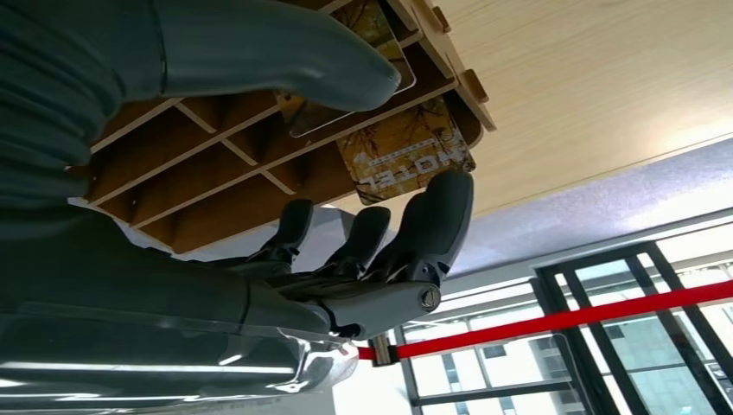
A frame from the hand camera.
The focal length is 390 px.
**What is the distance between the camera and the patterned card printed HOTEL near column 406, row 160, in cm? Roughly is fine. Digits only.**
21

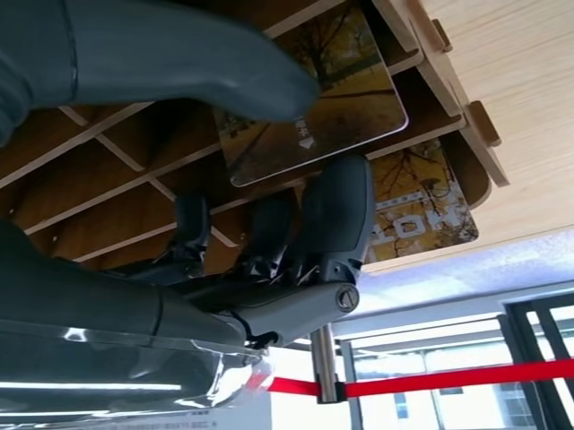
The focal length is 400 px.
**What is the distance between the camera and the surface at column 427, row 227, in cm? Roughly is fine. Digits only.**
16

